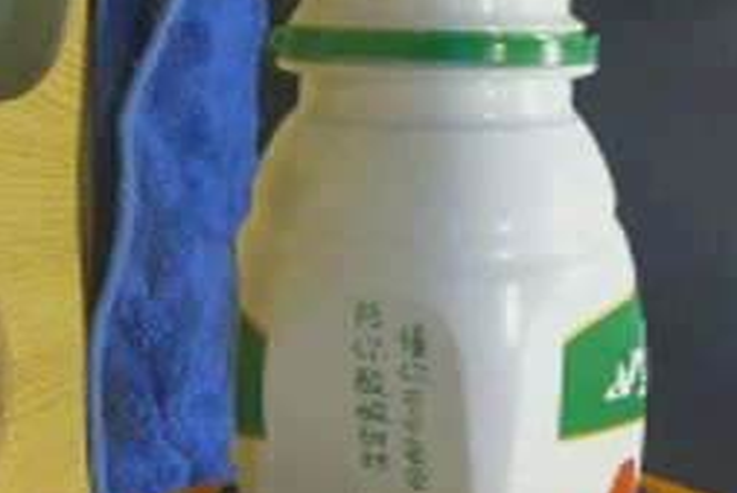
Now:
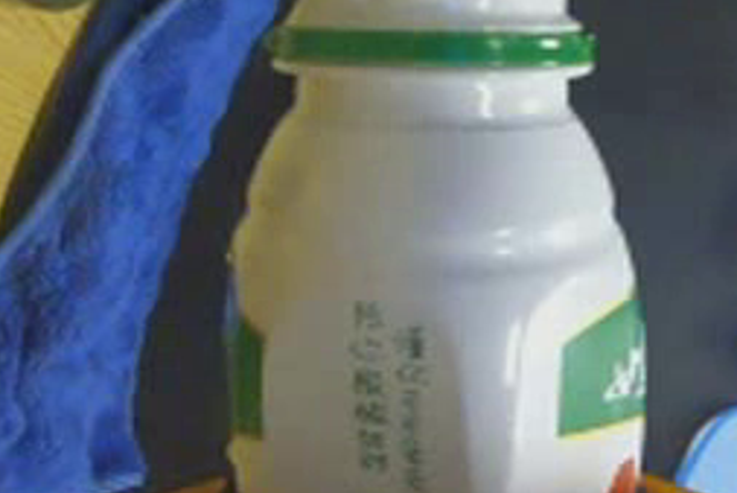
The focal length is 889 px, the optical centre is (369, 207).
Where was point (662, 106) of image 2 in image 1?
out of view
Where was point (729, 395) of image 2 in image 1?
out of view
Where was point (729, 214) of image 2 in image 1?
out of view
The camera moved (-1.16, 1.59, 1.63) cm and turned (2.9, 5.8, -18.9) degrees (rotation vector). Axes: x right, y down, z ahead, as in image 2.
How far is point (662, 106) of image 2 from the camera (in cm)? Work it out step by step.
Same point in image 1: out of view, so can't triangulate
Depth by eye: about 52.4 cm
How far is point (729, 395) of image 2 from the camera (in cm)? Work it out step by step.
Same point in image 1: out of view, so can't triangulate
Depth by eye: about 54.4 cm
